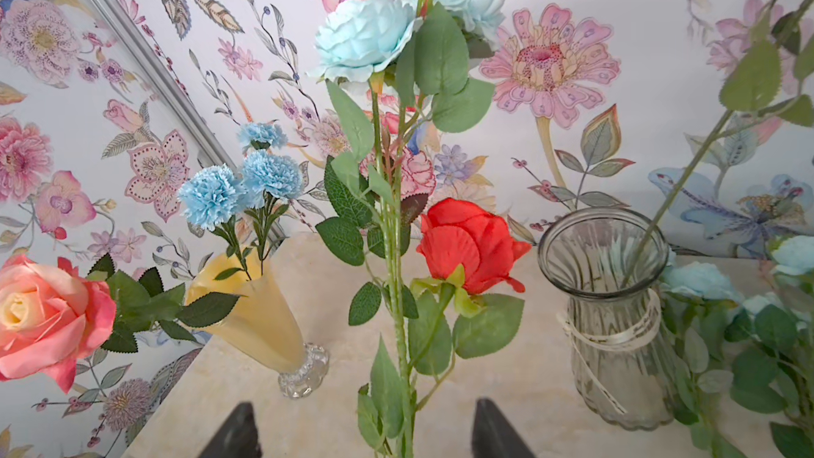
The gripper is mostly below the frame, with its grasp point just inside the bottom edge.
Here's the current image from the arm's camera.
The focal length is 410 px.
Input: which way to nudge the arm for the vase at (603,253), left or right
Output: right
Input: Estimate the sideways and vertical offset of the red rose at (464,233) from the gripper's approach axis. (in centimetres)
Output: 6.7 centimetres to the right and 5.7 centimetres down
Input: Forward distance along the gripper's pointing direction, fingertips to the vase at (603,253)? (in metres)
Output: 0.261 metres
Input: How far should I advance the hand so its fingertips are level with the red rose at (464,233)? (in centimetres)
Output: 17.6 centimetres
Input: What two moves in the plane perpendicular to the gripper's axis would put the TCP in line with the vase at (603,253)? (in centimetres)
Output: 22.3 centimetres to the right and 12.8 centimetres down
